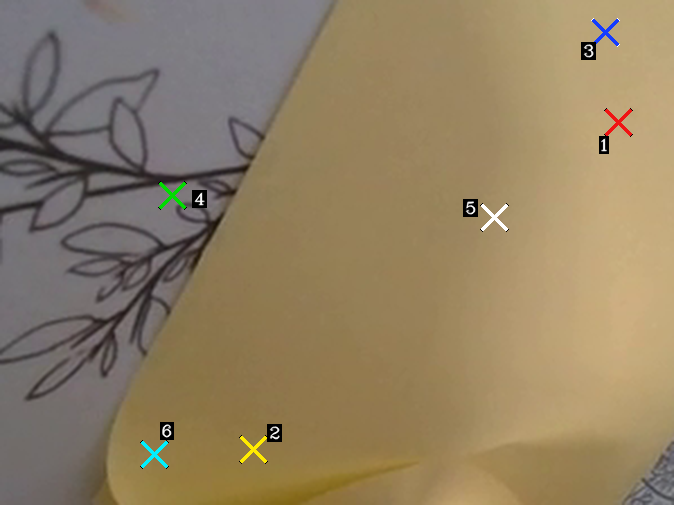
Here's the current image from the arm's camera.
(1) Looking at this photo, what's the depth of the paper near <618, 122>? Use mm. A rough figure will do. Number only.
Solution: 81
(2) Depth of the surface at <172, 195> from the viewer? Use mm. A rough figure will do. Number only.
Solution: 55
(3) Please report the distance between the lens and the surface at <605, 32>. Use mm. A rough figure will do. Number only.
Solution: 72
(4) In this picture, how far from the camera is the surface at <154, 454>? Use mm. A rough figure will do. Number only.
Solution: 67
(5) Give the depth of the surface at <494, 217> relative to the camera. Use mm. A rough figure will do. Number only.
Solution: 76
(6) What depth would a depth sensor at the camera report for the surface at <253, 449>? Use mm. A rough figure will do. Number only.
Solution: 74
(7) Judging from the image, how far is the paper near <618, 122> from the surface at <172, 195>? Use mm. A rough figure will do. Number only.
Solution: 45
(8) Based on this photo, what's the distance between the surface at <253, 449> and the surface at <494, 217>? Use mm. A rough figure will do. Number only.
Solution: 28
